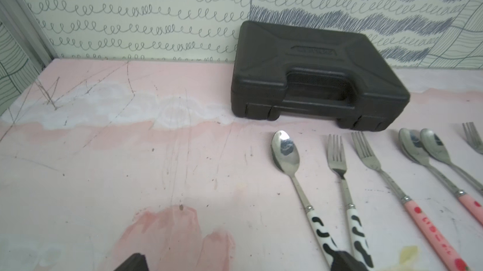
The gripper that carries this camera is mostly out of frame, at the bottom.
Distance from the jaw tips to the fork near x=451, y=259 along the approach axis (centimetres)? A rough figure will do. 6 cm
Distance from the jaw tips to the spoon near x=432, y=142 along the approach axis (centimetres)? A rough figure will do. 19 cm
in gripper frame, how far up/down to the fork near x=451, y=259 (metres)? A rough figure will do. 0.08 m down
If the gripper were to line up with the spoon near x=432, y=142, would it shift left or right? Right
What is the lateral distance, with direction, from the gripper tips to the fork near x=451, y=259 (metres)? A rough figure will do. 0.20 m right
